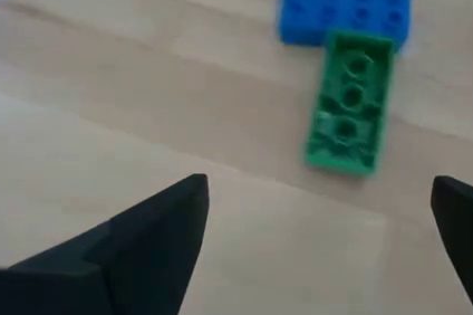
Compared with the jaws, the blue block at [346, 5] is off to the right.
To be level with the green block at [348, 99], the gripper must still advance 0.069 metres.
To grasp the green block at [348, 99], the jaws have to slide right.
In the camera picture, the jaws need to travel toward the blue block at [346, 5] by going up.
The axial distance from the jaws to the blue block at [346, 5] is 0.091 metres.
